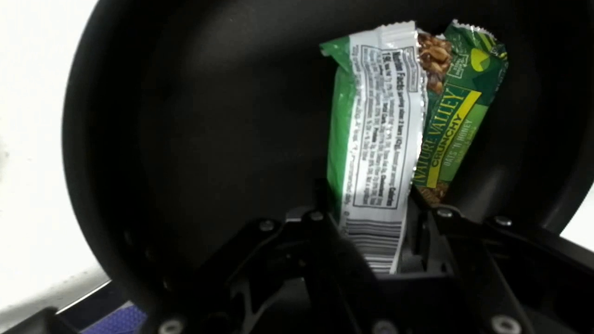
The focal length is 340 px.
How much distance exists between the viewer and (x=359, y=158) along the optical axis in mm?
140

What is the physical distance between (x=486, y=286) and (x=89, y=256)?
0.801 ft

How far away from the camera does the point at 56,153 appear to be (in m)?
0.198

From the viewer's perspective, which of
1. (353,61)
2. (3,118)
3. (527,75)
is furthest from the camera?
(527,75)

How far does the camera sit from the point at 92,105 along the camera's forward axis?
0.139 m

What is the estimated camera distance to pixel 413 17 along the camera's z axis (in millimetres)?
196

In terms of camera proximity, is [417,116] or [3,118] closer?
[417,116]

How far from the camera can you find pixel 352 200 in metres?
0.146

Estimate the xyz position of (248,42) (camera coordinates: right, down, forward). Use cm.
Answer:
(-2.8, -6.6, 18.5)

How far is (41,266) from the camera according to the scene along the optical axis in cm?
22.9

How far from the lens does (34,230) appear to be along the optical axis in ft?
0.710

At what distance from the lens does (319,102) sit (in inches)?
8.20

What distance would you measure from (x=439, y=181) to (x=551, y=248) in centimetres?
12.0

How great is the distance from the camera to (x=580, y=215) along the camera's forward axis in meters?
0.302

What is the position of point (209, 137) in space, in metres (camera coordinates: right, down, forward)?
(-0.054, -0.016, 0.202)

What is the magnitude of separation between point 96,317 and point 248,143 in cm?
12.4

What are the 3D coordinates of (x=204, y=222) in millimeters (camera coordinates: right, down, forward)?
(-63, 39, 221)

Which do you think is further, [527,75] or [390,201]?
[527,75]

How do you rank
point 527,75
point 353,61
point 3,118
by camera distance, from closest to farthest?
1. point 353,61
2. point 3,118
3. point 527,75

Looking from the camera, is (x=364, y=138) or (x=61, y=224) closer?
(x=364, y=138)

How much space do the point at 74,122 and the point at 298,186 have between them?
0.134 meters

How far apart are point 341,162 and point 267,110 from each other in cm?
7.6
